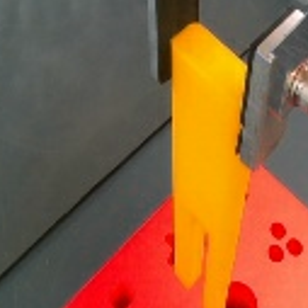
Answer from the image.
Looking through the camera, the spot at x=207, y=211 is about 190 mm away.
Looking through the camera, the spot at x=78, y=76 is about 439 mm away.
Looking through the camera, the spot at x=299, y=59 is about 102 mm away.
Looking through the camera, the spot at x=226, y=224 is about 185 mm away.
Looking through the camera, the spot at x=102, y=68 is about 454 mm away.
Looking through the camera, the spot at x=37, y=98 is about 417 mm away.
